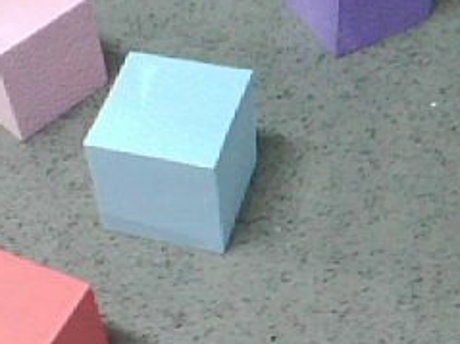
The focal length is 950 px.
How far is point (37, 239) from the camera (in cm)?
44.9
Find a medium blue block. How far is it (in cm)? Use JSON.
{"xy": [172, 137], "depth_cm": 39.9}
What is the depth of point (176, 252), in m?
0.44
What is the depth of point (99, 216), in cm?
45.5
